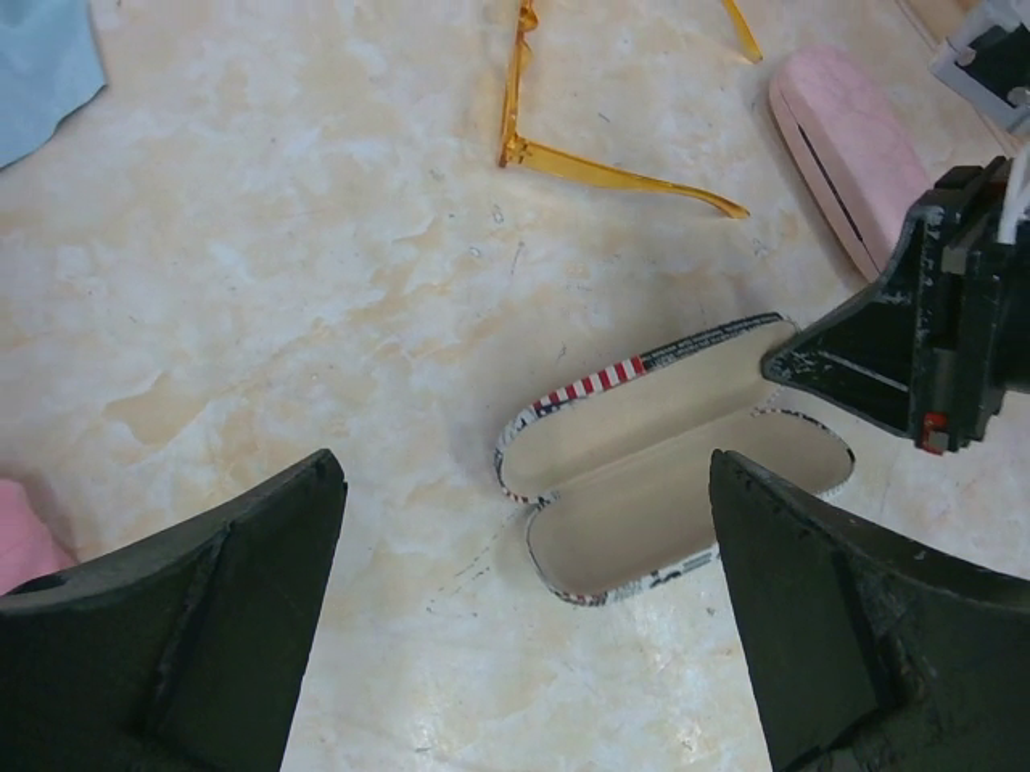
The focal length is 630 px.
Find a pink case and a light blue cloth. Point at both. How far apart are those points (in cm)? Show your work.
Pink case: at (863, 172), depth: about 34.3 cm
Light blue cloth: at (52, 73), depth: about 29.5 cm
Difference in the image plane: about 41.2 cm
Depth difference = 34.3 - 29.5 = 4.8 cm
Total distance = sqrt(difference in the image plane^2 + depth difference^2) = sqrt(41.2^2 + 4.8^2) = 41.5 cm
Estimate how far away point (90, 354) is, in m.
0.276
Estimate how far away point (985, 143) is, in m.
0.420
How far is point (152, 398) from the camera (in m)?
0.277
